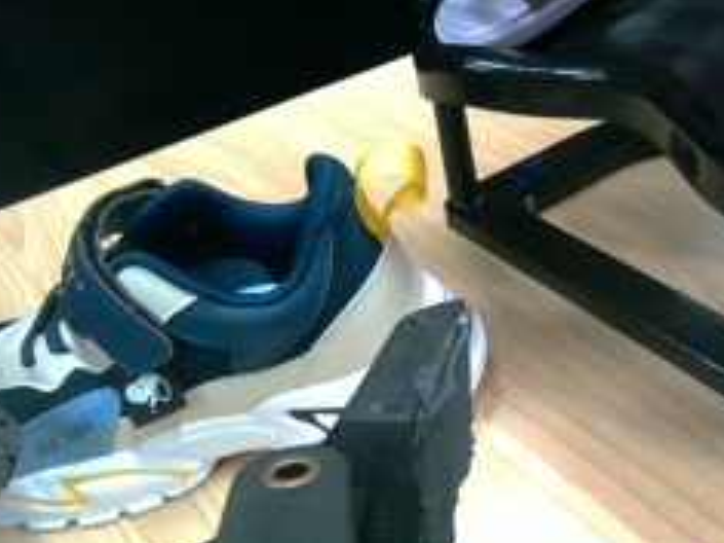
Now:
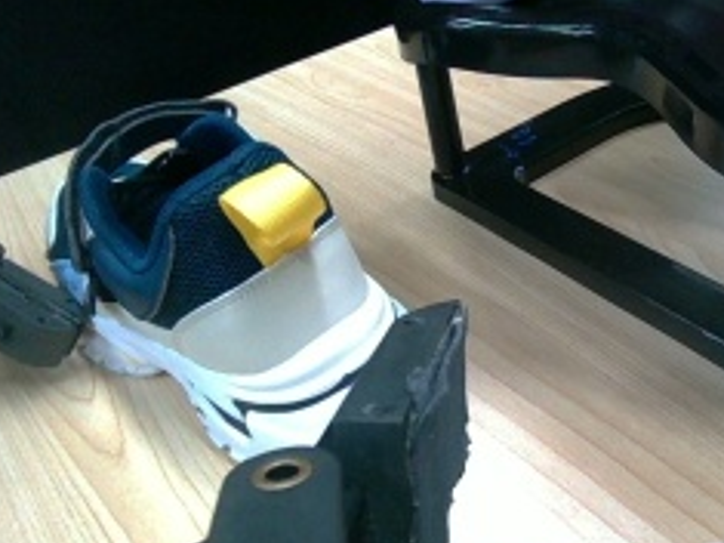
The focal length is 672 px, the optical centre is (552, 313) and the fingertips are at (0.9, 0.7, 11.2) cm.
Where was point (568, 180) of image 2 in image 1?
[576, 211]
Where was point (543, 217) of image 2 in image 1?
[552, 246]
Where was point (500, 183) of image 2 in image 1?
[511, 213]
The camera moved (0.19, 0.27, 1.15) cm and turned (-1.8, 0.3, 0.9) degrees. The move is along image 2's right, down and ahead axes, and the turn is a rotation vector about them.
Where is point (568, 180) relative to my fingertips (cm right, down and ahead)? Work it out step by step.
In image 1: (576, 211)
Lens distortion: small
With the camera's turn undone = (576, 211) rotated by (1.8, -0.3, -0.9) degrees = (571, 189)
Disparity in y = 189 - 180 = 9 px, too small to triangulate
Depth by eye ≈ 36.7 cm
Right of the camera = (x - centre x) · depth / focal length = (568 - 552) · 36.7 / 672 = 0.9 cm
Down from the camera = (y - centre y) · depth / focal length = (180 - 313) · 36.7 / 672 = -7.3 cm
Offset = (right, down, depth) - fingertips = (0.9, -7.3, 36.7) - (0.9, 0.7, 11.2) = (0.0, -8.0, 25.5) cm
Would closing now pinch that exact spot? no
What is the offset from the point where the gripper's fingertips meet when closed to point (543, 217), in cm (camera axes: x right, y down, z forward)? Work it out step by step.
In image 1: (552, 246)
Lens distortion: small
With the camera's turn undone = (552, 246) rotated by (1.8, -0.3, -0.9) degrees = (547, 225)
Disparity in y = 225 - 217 = 8 px, too small to triangulate
Depth by eye ≈ 32.3 cm
Right of the camera = (x - centre x) · depth / focal length = (543 - 552) · 32.3 / 672 = -0.4 cm
Down from the camera = (y - centre y) · depth / focal length = (217 - 313) · 32.3 / 672 = -4.6 cm
Offset = (right, down, depth) - fingertips = (-0.4, -4.6, 32.3) - (0.9, 0.7, 11.2) = (-1.3, -5.3, 21.1) cm
Would closing now pinch that exact spot? no
